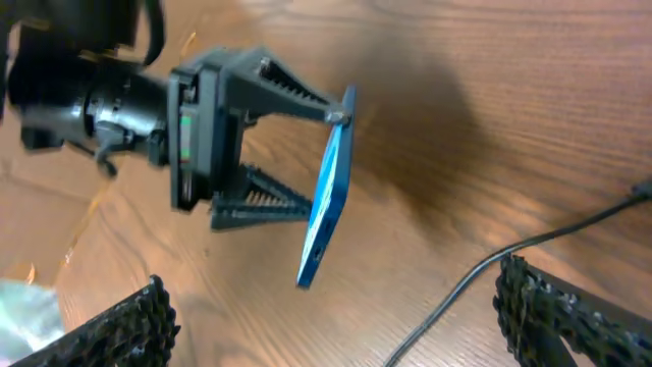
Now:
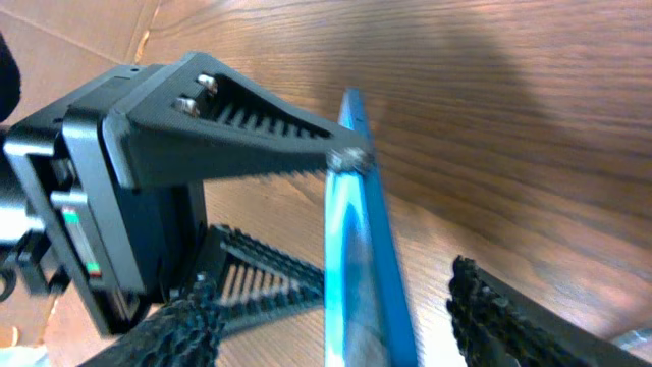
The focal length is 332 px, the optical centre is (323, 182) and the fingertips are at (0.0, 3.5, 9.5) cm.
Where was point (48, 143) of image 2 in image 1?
[189, 78]
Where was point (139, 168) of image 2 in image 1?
[229, 98]
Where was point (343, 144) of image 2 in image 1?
[335, 109]
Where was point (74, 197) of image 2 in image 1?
[193, 108]
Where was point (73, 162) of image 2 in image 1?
[198, 90]
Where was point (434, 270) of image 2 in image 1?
[389, 223]
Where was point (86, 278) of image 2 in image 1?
[178, 162]
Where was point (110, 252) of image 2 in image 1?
[199, 147]
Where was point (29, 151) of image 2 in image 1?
[179, 81]
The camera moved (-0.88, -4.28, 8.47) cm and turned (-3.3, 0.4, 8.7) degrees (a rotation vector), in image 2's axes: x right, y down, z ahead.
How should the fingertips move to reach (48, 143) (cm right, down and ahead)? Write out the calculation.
Match in image 1: (189, 78)
Lens distortion: small
Without the rotation = (189, 78) rotated by (3.3, -0.4, -8.7) degrees = (168, 79)
Shift in x = 168 - 48 = 120 px
Pixels from centre = 168 - 323 = -155 px
Depth = (focal length * move right - pixels from centre * move ahead) / shift = (332 * (-0.88) - (-155) * 8.47) / 120 = (-292.16 - (-1312.85)) / 120 = 1020.69 / 120 = 8.5 cm
Right of the camera = (x - centre x) * depth / focal length = (48 - 323) * 8.5 / 332 = -7.0 cm
Down from the camera = (y - centre y) * depth / focal length = (143 - 182) * 8.5 / 332 = -1.0 cm
Offset = (right, down, depth) - fingertips = (-7.0, -1.0, 8.5) - (0.0, 3.5, 9.5) = (-7.0, -4.5, -1.0) cm
Between the fingers? no
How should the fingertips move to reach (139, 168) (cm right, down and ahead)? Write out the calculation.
Match in image 1: (229, 98)
Lens distortion: small
Without the rotation = (229, 98) rotated by (3.3, -0.4, -8.7) degrees = (212, 93)
Shift in y = 93 - 168 = -75 px
Pixels from centre = 93 - 182 = -89 px
Depth = (focal length * move down - pixels from centre * move ahead) / shift = (332 * (-4.28) - (-89) * 8.47) / (-75) = (-1420.96 - (-753.83)) / (-75) = -667.13 / (-75) = 8.9 cm
Right of the camera = (x - centre x) * depth / focal length = (139 - 323) * 8.9 / 332 = -4.9 cm
Down from the camera = (y - centre y) * depth / focal length = (168 - 182) * 8.9 / 332 = -0.4 cm
Offset = (right, down, depth) - fingertips = (-4.9, -0.4, 8.9) - (0.0, 3.5, 9.5) = (-4.9, -3.9, -0.6) cm
Between the fingers? no
